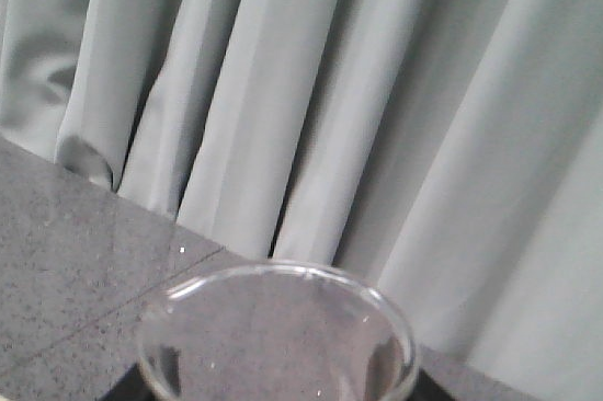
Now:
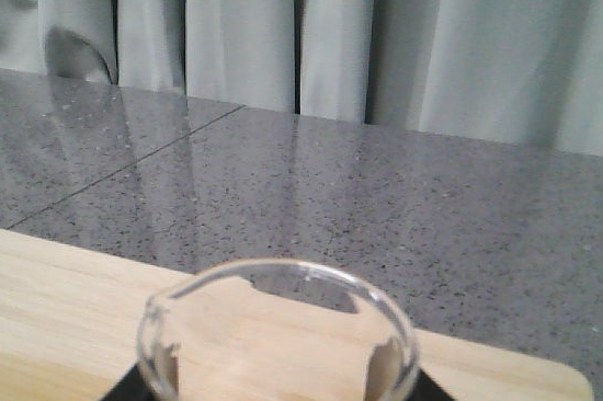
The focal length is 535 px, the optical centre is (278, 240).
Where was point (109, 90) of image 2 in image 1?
[108, 200]
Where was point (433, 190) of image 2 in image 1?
hidden
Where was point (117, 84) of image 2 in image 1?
[117, 193]
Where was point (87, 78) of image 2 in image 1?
[91, 178]
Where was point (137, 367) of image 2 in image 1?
on the gripper
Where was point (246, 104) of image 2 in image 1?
[226, 246]
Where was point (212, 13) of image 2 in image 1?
[216, 170]
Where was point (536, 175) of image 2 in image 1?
hidden
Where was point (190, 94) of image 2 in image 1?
[179, 222]
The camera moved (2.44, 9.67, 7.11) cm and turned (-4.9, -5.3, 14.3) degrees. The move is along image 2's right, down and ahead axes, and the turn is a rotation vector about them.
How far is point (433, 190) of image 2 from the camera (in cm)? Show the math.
Same point in image 1: hidden, so can't triangulate
Depth by eye ≈ 35.4 cm
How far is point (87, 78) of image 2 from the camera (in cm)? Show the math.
Same point in image 1: (91, 178)
Lens distortion: small
With the camera's turn undone = (91, 178) rotated by (4.9, 5.3, -14.3) degrees = (128, 175)
Disparity in y = 175 - 78 = 97 px
Pixels from centre = 175 - 240 = -65 px
Depth = (focal length * move down - pixels from centre * move ahead) / disparity = (535 * 9.67 - (-65) * 7.11) / 97 = (5173.45 - (-462.15)) / 97 = 5635.6 / 97 = 58.1 cm
